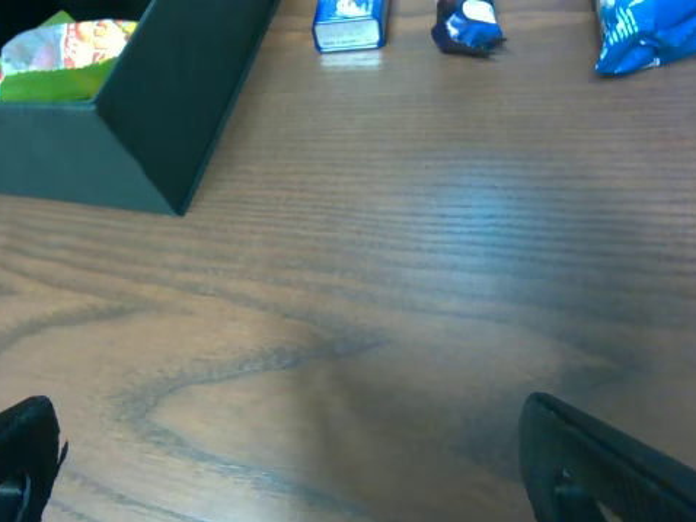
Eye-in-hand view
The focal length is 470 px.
lateral move to align with the blue chocolate bar seen at column 348, row 28 = Right: 1.4 in.
L/R of the blue Eclipse mint pack seen at column 465, row 31 w.r.t. gripper = Right.
fingers to the blue Eclipse mint pack seen at column 465, row 31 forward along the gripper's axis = 7.5 in.
Wrist camera up/down from the gripper axis toward the blue Eclipse mint pack seen at column 465, row 31 = Up.
